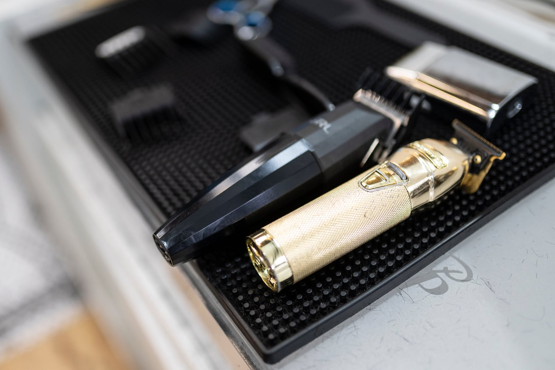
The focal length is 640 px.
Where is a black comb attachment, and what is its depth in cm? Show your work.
Location: (134, 50)
Edges: (98, 58), (170, 41)
Size in the image = sqrt((170 - 98)**2 + (58 - 41)**2) = 74 px
True size ~ 5.9 cm
Distance from the camera = focal length * true size / size in the image = 640 * 5.9 / 74 = 51.0 cm
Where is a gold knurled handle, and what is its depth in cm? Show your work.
Location: (337, 224)
Edges: (280, 250), (407, 191)
Size in the image = sqrt((407 - 280)**2 + (250 - 191)**2) = 140 px
True size ~ 7.0 cm
Distance from the camera = focal length * true size / size in the image = 640 * 7.0 / 140 = 32.0 cm
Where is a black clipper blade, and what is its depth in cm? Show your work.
Location: (478, 153)
Edges: (457, 119), (480, 184)
Size in the image = sqrt((480 - 457)**2 + (184 - 119)**2) = 69 px
True size ~ 3.7 cm
Distance from the camera = focal length * true size / size in the image = 640 * 3.7 / 69 = 34.3 cm
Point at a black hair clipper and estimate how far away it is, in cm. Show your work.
Location: (289, 169)
Edges: (160, 249), (409, 98)
Size in the image = sqrt((409 - 160)**2 + (249 - 98)**2) = 291 px
True size ~ 15.4 cm
Distance from the camera = focal length * true size / size in the image = 640 * 15.4 / 291 = 33.9 cm
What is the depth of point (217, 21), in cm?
52.7
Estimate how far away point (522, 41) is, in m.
0.464
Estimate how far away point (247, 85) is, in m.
0.471
